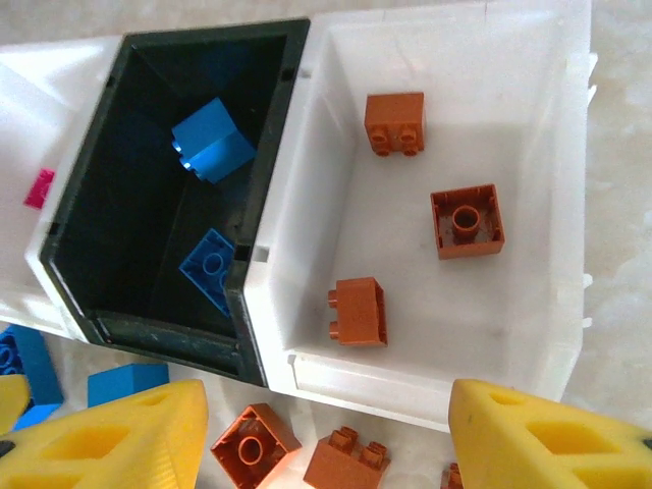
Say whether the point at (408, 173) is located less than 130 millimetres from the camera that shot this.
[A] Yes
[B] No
[B]
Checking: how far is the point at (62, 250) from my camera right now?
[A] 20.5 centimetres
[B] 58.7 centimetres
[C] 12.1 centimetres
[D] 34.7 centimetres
[A]
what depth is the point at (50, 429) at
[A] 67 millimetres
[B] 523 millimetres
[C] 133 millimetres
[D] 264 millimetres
[A]
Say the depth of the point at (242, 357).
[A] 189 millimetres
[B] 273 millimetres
[A]
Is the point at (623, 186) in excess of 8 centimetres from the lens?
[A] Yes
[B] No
[A]
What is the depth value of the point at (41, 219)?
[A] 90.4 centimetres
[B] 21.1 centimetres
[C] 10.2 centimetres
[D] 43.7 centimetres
[B]
